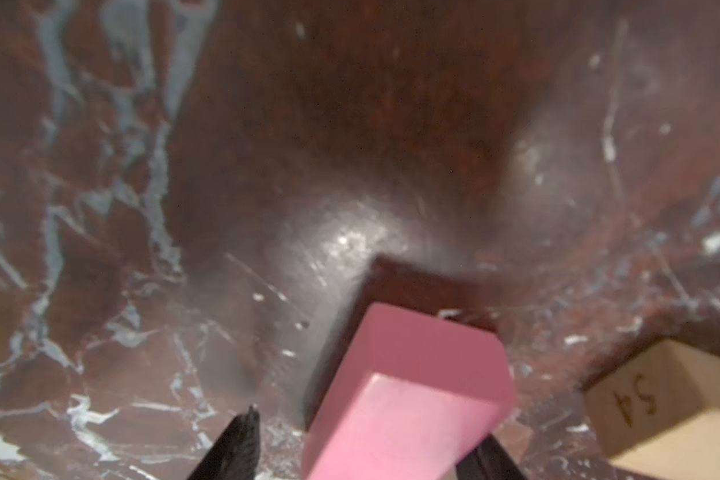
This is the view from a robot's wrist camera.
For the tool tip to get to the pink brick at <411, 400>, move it 0.009 m to the right, 0.027 m up and 0.014 m back.
